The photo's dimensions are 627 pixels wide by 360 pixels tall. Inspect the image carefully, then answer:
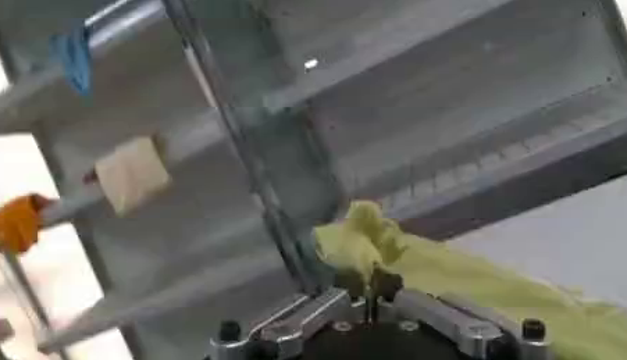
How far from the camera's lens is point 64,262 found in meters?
2.143

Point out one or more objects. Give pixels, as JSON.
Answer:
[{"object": "fabric", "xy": [359, 234]}]

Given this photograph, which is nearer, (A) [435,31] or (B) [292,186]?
(A) [435,31]

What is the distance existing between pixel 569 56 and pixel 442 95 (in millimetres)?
365

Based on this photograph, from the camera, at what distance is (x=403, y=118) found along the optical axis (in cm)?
138.8

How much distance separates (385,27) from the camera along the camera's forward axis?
1.366 m

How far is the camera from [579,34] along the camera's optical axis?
1229 mm

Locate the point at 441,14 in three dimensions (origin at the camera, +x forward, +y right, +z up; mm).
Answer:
(979, 280, 362)

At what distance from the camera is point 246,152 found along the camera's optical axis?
102.3 centimetres

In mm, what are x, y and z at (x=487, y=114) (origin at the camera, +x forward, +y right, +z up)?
(1332, 517, 194)

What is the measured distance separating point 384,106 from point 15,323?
2031 mm

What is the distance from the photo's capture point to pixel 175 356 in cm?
172.7

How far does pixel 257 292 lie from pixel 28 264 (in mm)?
1254

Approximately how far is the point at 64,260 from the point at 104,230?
59.5cm

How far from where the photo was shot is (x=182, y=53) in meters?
1.521

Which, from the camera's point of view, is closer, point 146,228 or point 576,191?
point 576,191

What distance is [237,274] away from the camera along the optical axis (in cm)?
121.5

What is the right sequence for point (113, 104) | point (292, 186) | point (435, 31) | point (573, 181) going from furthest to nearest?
point (113, 104) > point (573, 181) > point (292, 186) > point (435, 31)
